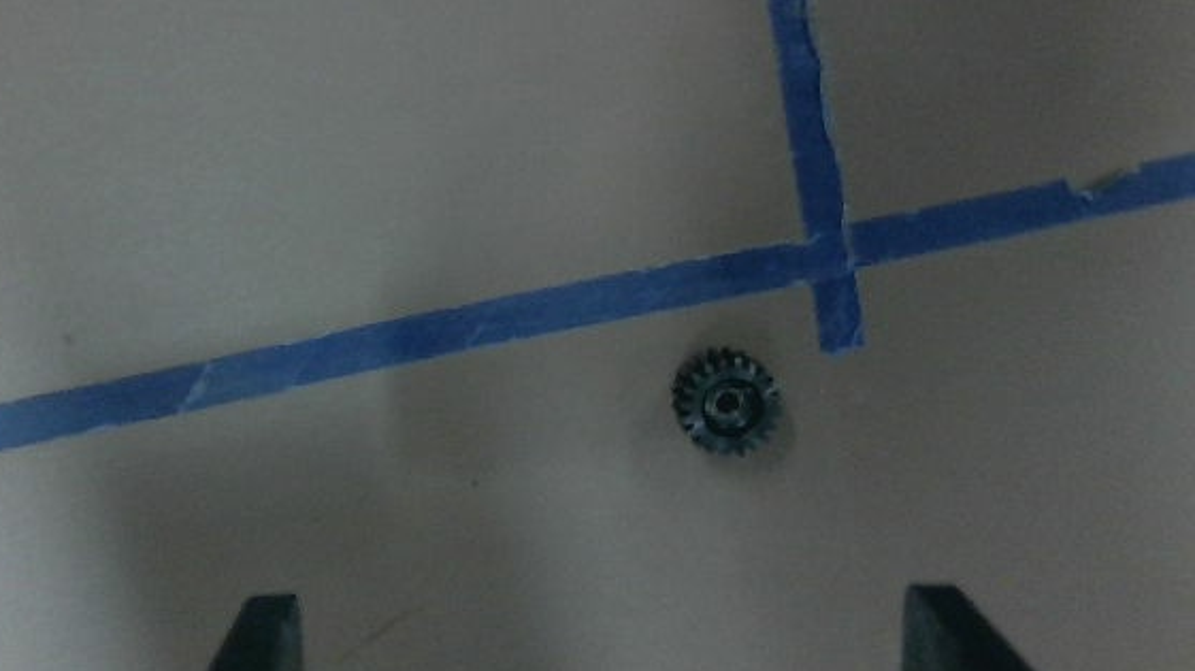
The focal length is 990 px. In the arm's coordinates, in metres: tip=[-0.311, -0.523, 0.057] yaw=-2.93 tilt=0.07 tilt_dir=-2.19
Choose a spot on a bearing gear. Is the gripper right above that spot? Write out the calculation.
Bearing gear: at (723, 390)
Going straight down, the gripper lands at: (564, 500)
Error right in the picture ~ 0.034 m
Error up in the picture ~ 0.024 m
Picture right, in the arm's axes = (cos(yaw), sin(yaw)) = (cos(-2.93), sin(-2.93)) = (-0.978, -0.210)
Picture up, in the arm's axes = (-sin(yaw), cos(yaw)) = (0.210, -0.978)
Move = error right * picture right + error up * picture up = 0.034 * (-0.978, -0.210) + 0.024 * (0.210, -0.978) = (-0.028, -0.031) m
Target = tip + move = (-0.311, -0.523) + (-0.028, -0.031) = (-0.339, -0.554) m
Length of the move = sqrt((-0.028)**2 + (-0.031)**2) = 0.042 m
Lined up (within 0.02 m)? 0.042 >= 0.02, so no
